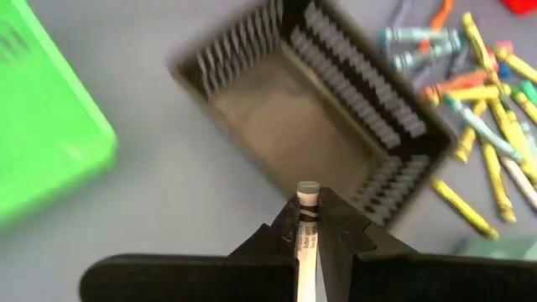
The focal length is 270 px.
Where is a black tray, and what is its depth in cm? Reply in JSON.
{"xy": [310, 109], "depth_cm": 21.4}
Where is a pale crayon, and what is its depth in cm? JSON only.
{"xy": [309, 220], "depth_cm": 8.6}
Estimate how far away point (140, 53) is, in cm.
19.6
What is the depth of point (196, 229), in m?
0.182
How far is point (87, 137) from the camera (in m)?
0.175
